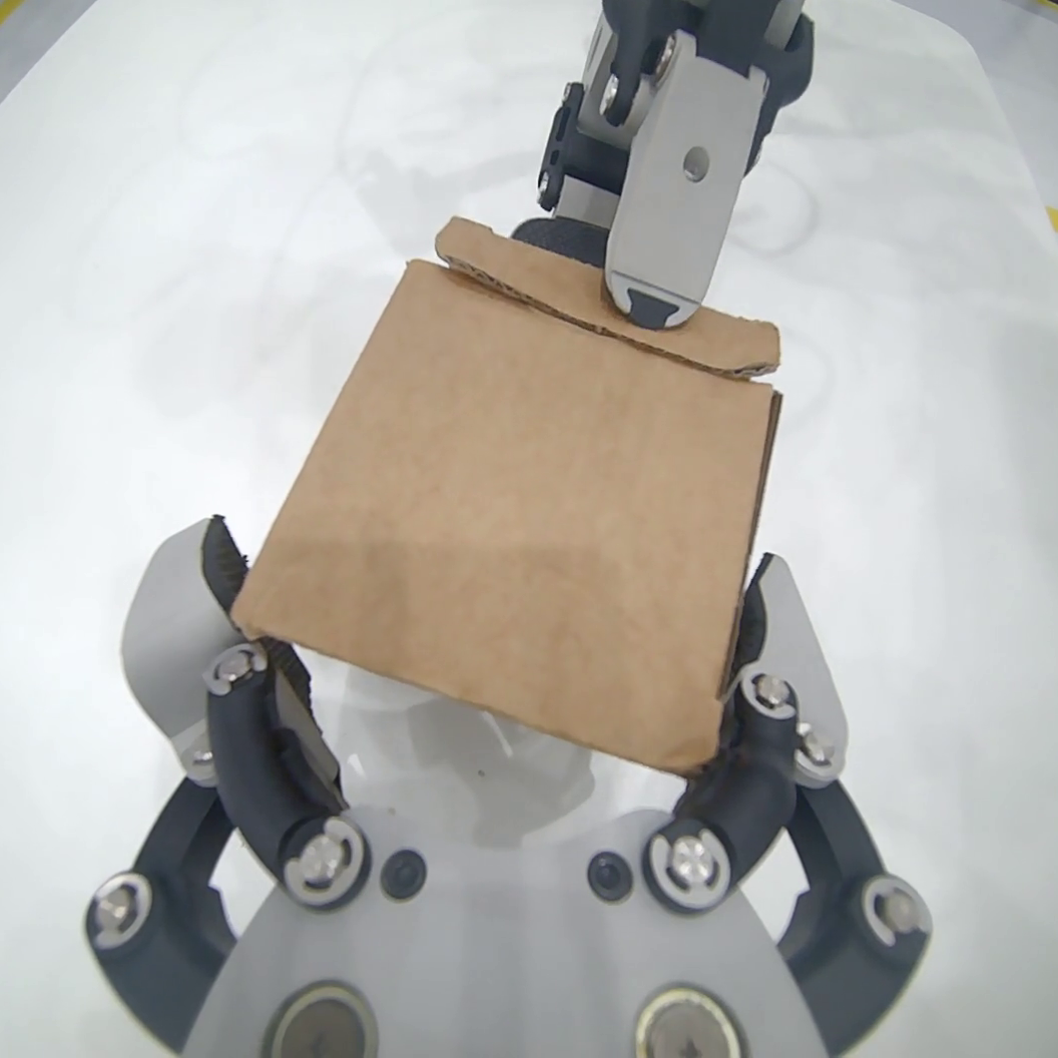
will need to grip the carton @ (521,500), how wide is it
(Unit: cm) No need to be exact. Looks like 8 centimetres.
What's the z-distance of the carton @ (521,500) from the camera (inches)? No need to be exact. That's 3 inches.
